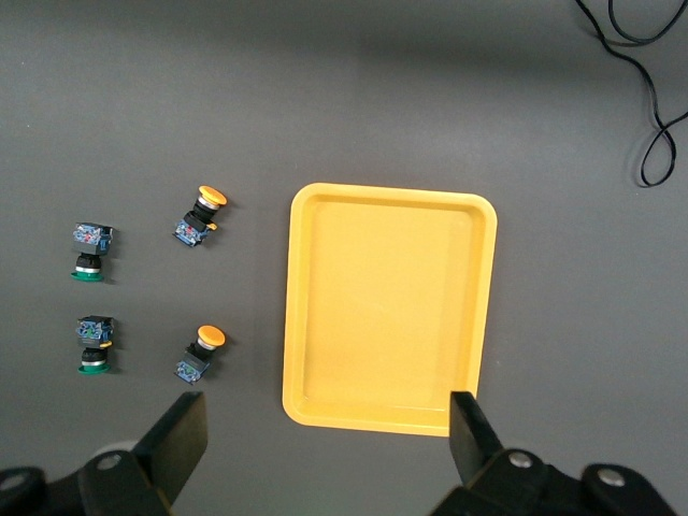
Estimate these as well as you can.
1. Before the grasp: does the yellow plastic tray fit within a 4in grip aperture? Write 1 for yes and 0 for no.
0
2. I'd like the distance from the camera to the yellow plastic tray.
22.6in
